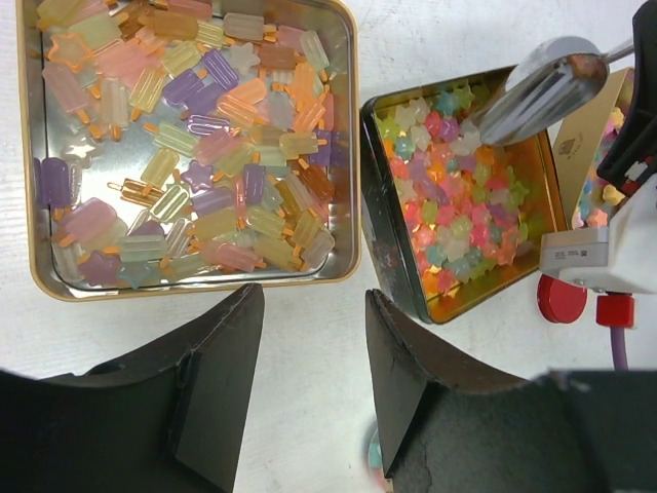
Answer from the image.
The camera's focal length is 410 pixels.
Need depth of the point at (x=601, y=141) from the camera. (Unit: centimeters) 39.4
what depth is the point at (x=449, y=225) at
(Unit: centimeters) 34.9
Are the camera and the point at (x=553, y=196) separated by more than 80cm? No
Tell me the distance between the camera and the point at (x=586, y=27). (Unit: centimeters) 44.8
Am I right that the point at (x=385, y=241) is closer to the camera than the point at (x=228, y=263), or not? No
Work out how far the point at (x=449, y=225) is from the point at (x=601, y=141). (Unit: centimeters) 19.2
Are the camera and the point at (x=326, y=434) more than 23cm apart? Yes
